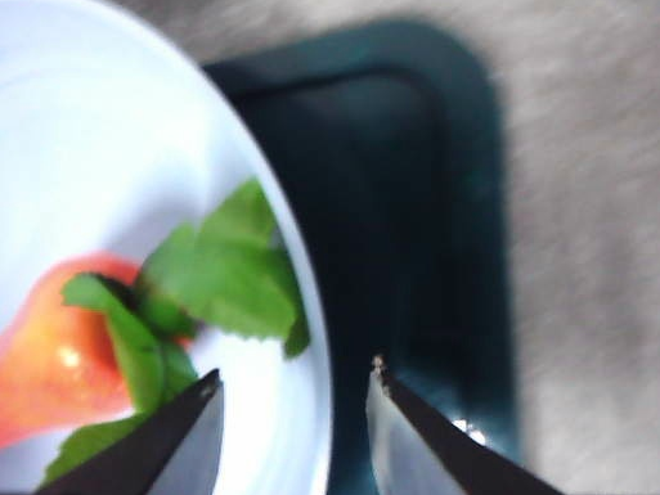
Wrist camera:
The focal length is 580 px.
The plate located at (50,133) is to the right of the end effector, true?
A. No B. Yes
A. No
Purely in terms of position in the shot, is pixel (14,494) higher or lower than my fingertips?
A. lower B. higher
A. lower
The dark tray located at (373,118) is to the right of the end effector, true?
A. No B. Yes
B. Yes
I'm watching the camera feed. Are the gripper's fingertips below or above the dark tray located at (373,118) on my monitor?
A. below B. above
A. below
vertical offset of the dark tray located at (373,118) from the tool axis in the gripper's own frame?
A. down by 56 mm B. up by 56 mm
B. up by 56 mm
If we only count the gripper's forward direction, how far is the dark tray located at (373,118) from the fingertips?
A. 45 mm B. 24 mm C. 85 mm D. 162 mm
A. 45 mm
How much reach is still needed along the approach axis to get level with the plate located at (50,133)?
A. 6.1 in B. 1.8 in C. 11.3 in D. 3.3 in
D. 3.3 in
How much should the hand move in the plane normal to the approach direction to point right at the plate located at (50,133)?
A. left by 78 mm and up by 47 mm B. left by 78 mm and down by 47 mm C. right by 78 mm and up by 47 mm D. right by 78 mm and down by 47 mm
A. left by 78 mm and up by 47 mm
